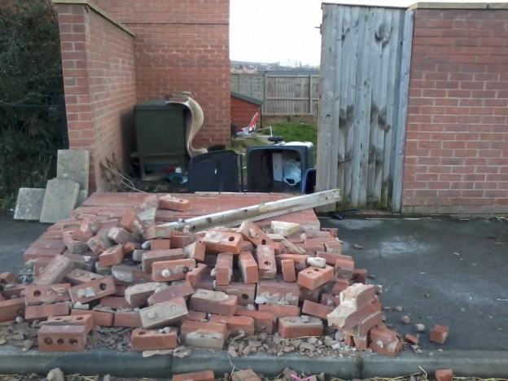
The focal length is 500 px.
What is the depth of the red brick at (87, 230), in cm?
394.9
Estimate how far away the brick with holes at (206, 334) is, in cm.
311.3
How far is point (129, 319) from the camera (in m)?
3.258
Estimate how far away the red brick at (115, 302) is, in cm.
339.3
